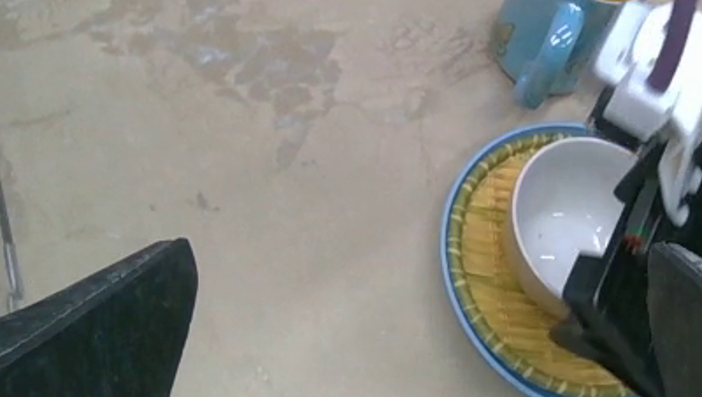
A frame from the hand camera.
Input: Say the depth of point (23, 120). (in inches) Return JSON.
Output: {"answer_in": 19.4}
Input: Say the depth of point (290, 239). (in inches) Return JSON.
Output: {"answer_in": 19.1}
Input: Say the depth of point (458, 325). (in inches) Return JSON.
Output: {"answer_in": 18.7}
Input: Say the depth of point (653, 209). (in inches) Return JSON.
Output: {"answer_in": 11.2}
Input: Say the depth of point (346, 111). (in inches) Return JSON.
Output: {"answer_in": 20.8}
